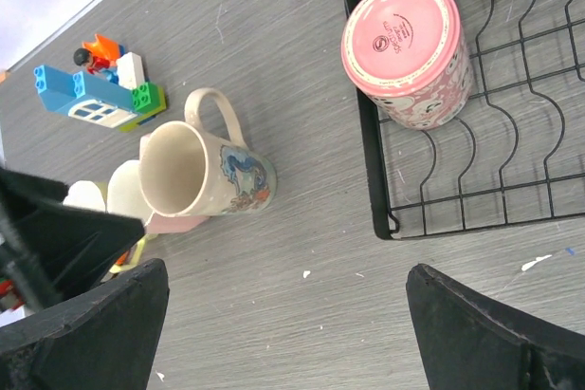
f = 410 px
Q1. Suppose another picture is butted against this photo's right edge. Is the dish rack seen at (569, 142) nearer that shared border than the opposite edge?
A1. yes

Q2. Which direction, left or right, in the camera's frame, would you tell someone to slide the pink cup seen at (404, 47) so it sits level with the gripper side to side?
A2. left

